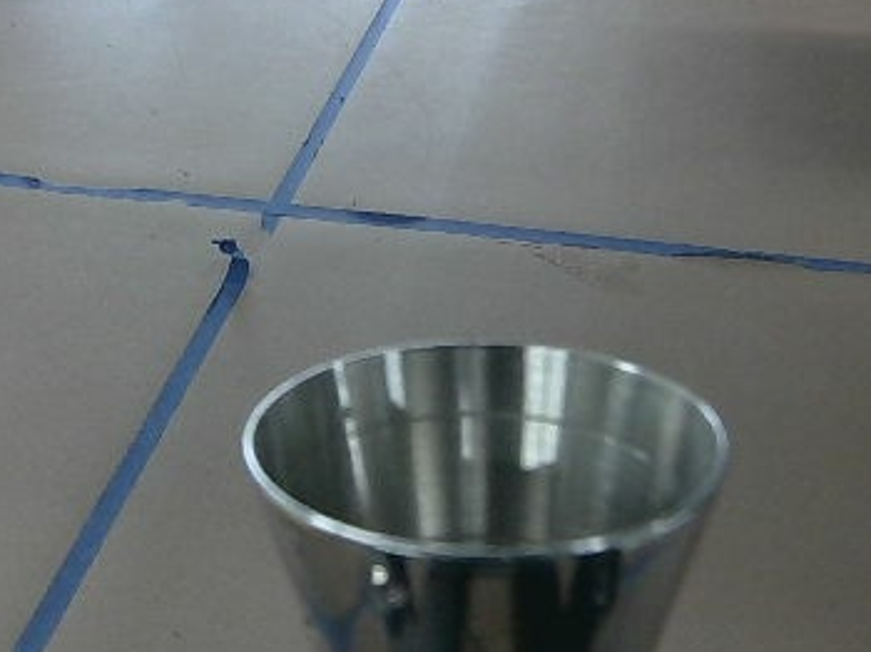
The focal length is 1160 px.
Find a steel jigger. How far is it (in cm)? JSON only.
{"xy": [421, 568], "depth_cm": 19.1}
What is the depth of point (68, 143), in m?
0.645
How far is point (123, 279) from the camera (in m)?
0.540
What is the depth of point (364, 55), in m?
0.716
